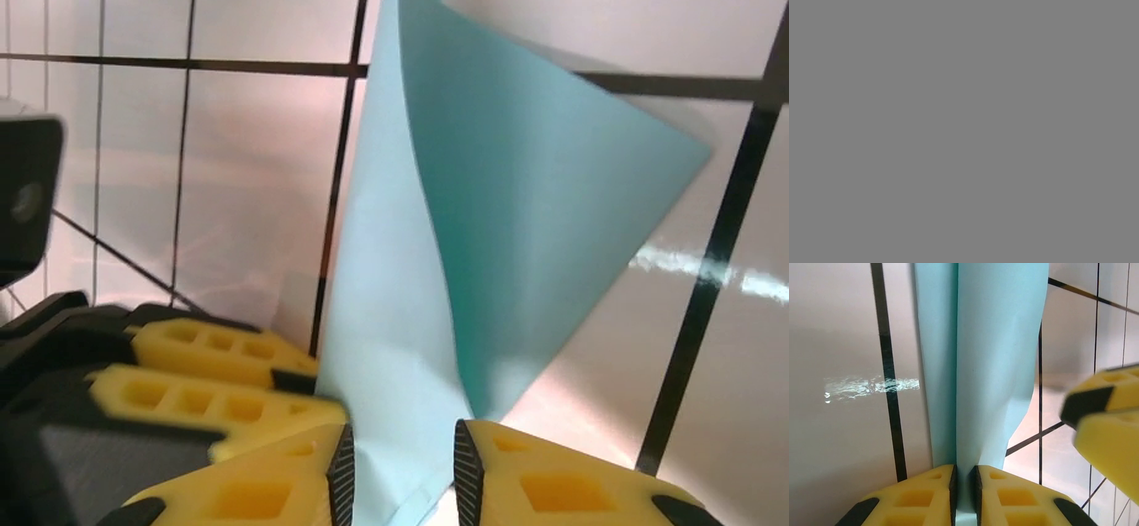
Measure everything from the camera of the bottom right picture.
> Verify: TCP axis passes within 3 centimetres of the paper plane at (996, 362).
no
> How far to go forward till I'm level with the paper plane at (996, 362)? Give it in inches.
1.0
